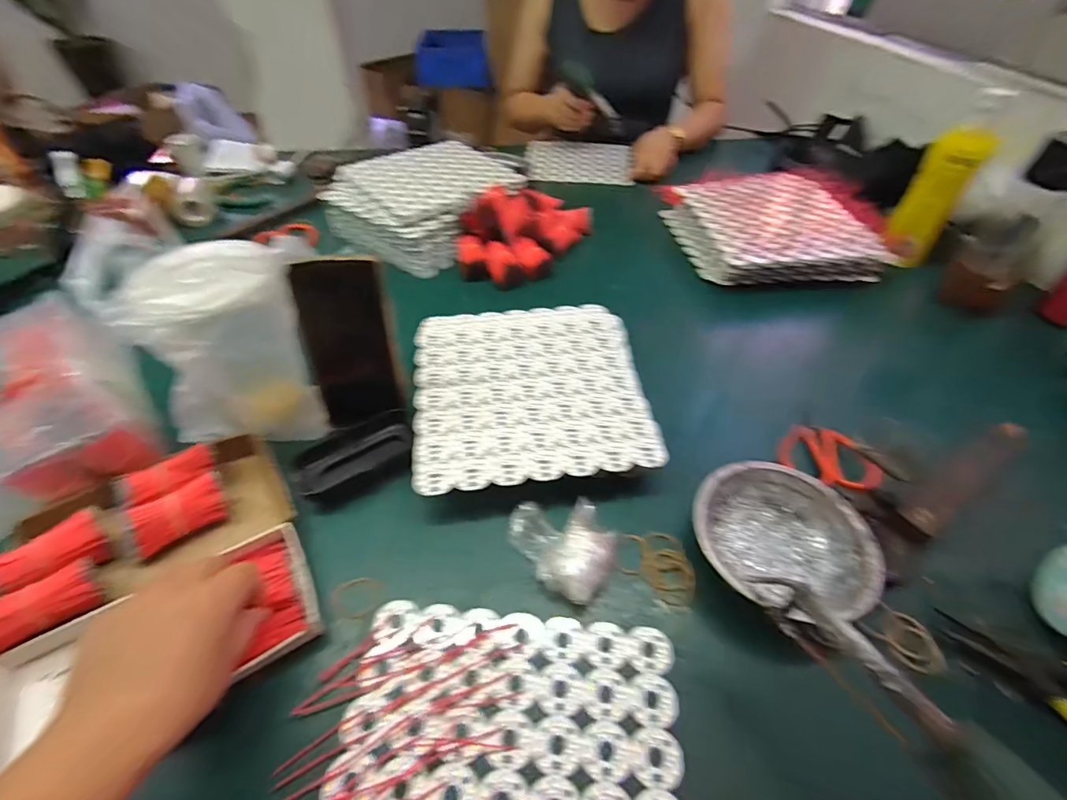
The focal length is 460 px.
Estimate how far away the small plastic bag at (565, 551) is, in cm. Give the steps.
Endpoints: (508, 539), (618, 539)
Real size ≈ 8.8 cm
Size in the image = 618 − 508 = 110 px
Depth = focal length × real size / size in the image = 460 × 8.8 / 110 = 36.8 cm
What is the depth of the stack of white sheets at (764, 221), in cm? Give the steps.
Endpoints: (670, 232), (882, 226)
Real size ≈ 32.2 cm
Size in the image = √((882 − 670)² + (232 − 226)²) = 212 px
Depth = focal length × real size / size in the image = 460 × 32.2 / 212 = 69.9 cm
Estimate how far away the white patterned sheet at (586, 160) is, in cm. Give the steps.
Endpoints: (525, 160), (630, 165)
Real size ≈ 21.6 cm
Size in the image = √((630 − 525)² + (165 − 160)²) = 105 px
Depth = focal length × real size / size in the image = 460 × 21.6 / 105 = 94.6 cm
